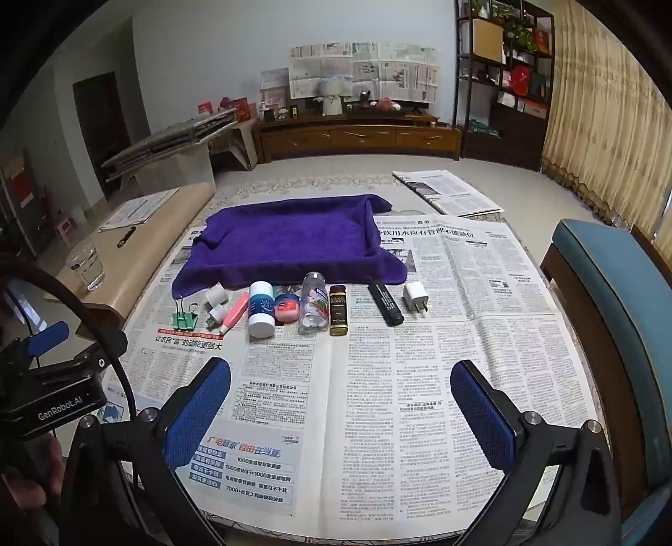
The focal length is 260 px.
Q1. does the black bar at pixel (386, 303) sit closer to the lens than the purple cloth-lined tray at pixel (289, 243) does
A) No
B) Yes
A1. B) Yes

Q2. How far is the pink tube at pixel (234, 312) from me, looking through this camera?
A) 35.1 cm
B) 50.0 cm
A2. A) 35.1 cm

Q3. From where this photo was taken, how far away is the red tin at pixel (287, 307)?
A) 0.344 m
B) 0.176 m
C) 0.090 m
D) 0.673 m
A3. A) 0.344 m

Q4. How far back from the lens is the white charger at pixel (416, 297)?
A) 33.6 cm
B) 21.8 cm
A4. A) 33.6 cm

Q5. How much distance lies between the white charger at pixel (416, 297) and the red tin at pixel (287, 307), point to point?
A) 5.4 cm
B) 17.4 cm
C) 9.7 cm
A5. B) 17.4 cm

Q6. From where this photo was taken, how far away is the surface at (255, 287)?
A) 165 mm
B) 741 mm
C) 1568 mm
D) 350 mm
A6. D) 350 mm

